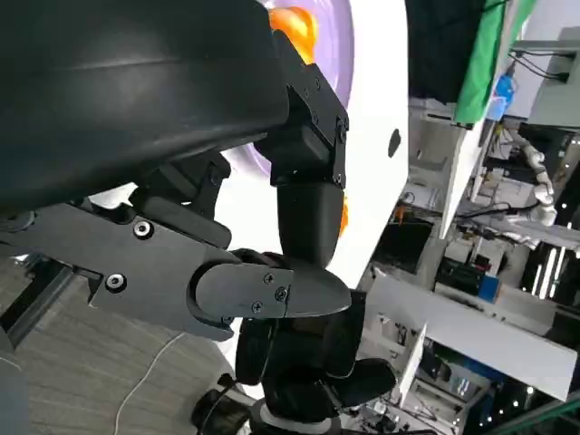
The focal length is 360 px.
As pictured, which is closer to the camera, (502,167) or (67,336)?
(67,336)

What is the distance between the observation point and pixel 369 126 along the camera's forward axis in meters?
0.58

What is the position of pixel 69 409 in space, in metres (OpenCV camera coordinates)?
(-0.722, 0.613, 1.130)

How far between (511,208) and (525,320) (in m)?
3.23

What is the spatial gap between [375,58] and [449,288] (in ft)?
17.09

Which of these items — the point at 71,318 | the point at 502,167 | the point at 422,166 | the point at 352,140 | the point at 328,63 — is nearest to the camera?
the point at 328,63

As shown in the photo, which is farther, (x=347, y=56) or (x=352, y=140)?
(x=352, y=140)

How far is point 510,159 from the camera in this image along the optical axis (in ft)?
8.20

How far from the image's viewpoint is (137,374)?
1.34 metres

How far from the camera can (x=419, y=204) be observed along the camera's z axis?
8.413 ft

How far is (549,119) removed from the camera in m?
1.18

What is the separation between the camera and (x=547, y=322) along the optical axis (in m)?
4.43

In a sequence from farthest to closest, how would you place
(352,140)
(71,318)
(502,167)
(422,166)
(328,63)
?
(502,167) → (422,166) → (71,318) → (352,140) → (328,63)

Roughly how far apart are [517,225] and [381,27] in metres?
2.06

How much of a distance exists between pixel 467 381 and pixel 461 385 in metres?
0.08

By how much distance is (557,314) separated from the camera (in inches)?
169.76

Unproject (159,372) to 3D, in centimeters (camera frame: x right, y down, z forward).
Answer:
(-54.9, 62.7, 144.5)

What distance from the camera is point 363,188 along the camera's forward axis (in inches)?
25.42

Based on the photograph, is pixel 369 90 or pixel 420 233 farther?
pixel 420 233

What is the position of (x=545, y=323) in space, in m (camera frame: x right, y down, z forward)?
(3.149, 1.317, 4.439)

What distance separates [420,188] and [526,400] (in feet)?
9.59

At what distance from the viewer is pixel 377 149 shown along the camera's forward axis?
0.65 metres

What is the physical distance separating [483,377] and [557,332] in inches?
44.92
